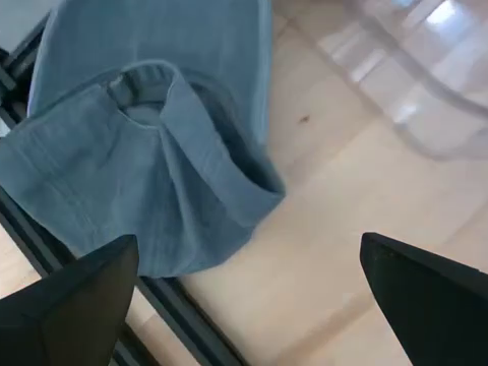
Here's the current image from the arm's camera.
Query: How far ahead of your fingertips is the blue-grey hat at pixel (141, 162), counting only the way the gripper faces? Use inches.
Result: Around 4.8 in to go.
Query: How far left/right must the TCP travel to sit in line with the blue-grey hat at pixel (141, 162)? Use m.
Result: 0.061 m to the left, approximately.
